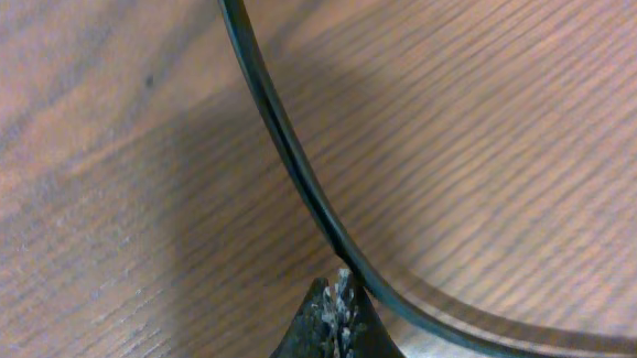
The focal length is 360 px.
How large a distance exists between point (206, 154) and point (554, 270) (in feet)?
0.384

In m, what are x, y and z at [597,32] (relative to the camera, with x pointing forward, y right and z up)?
(0.122, 0.097, 0.051)

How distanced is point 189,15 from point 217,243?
0.074 meters

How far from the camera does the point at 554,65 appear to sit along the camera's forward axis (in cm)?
12.0

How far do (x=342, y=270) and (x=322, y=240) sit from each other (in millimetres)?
11

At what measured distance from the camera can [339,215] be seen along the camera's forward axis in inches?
4.39

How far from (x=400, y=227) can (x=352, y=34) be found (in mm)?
65

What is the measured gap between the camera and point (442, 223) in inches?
4.43

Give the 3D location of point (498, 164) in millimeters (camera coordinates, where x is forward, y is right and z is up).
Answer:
(115, 59, 5)

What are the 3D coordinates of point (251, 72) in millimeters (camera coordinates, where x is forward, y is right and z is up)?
(114, -21, 34)

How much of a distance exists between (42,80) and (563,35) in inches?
6.78

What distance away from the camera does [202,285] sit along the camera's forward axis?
10.8 cm

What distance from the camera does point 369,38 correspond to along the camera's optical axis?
11.9 centimetres

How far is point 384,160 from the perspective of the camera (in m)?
0.114

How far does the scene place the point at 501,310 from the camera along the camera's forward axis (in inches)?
4.34

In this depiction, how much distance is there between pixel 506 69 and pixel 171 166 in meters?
0.114

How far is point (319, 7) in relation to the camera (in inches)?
4.69

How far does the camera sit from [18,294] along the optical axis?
10.6cm
